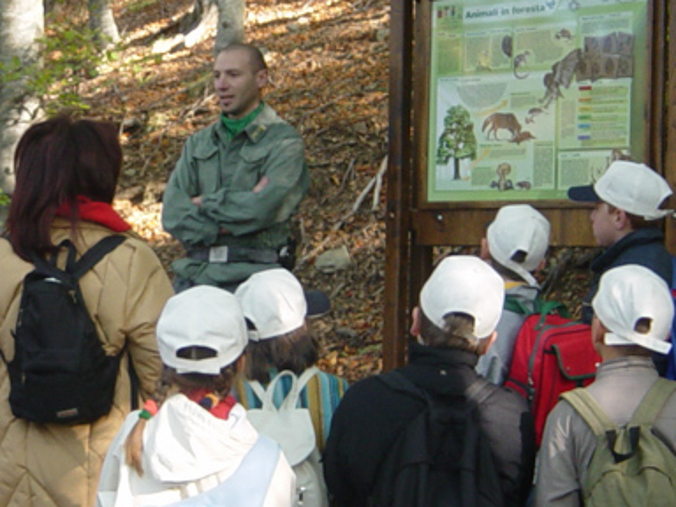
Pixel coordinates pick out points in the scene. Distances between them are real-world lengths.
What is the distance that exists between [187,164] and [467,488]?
2919mm

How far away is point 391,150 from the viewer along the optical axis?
5.61 m

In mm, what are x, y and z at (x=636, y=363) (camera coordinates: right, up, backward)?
(934, -344, -3734)

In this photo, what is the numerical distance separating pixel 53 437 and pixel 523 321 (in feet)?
6.07

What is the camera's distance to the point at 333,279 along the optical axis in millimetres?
9437

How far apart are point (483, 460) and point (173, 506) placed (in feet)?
3.04

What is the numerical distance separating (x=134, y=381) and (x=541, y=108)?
7.74 ft

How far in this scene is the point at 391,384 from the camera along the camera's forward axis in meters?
3.54

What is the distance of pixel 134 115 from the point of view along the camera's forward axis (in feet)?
42.7

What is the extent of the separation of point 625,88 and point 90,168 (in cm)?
243

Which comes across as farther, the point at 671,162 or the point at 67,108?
the point at 67,108

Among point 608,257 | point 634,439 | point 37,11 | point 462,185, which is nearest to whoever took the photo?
point 634,439

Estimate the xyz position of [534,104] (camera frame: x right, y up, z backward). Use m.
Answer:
(0.89, 0.68, -5.28)

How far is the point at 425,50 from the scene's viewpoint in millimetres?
5619

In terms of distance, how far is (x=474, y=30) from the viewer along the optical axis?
5.48 m

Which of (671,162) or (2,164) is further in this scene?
(2,164)

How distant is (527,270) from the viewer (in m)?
4.74

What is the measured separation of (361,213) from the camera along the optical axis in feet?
32.6

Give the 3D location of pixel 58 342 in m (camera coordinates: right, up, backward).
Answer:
(-0.90, -0.29, -3.65)

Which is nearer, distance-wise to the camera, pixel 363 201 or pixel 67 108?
pixel 67 108

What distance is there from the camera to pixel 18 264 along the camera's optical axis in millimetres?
3831

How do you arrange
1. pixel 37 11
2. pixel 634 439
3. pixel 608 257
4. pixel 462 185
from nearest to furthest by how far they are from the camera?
pixel 634 439
pixel 608 257
pixel 462 185
pixel 37 11

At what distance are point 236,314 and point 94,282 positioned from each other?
2.25ft
